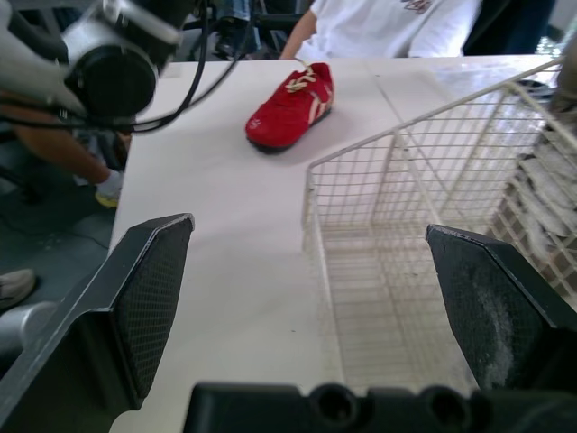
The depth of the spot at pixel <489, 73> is 597 millimeters.
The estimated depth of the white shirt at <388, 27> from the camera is 858 millimeters.
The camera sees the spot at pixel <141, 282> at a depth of 67 millimeters.
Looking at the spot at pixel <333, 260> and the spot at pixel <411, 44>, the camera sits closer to the spot at pixel <333, 260>.
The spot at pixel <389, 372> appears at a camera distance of 266 millimeters.
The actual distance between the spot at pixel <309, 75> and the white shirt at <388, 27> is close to 533 millimeters.
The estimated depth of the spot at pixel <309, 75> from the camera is 457 millimeters.
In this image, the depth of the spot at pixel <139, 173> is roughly 415 millimeters.
